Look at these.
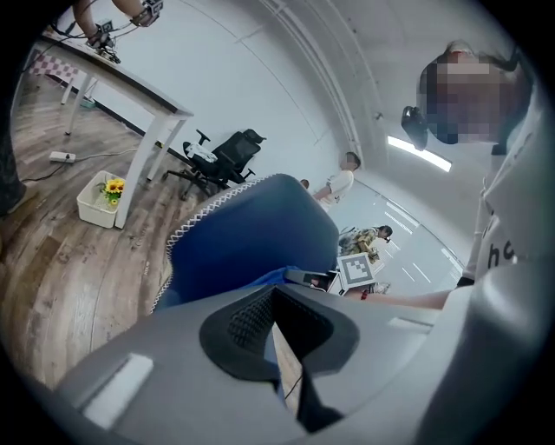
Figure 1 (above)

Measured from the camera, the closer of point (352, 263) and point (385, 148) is point (352, 263).
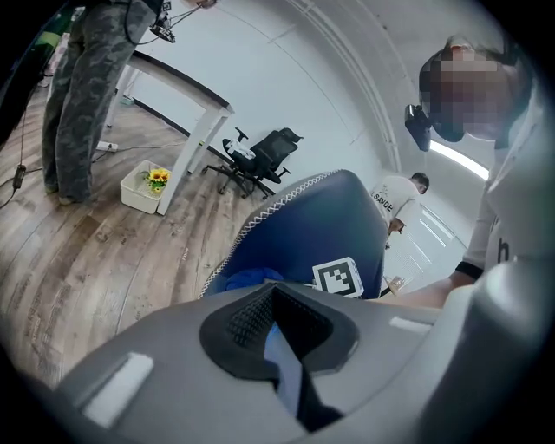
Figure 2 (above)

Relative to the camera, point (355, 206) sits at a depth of 26 cm.
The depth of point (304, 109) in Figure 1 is 216 cm.
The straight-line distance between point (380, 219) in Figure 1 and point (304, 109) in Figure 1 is 291 cm.
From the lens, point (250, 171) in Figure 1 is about 219 cm away.
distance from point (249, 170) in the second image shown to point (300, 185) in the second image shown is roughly 141 cm
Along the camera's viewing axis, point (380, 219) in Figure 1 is 253 cm out.
